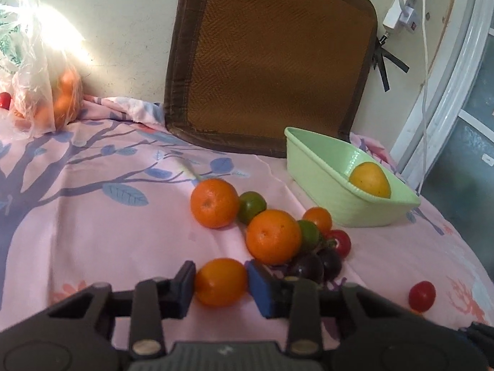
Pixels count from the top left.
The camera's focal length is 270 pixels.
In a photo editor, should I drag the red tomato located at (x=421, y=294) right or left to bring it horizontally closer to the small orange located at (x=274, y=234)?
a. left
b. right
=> a.
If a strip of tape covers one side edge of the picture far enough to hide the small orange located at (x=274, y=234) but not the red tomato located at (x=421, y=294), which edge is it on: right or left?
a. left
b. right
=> a.
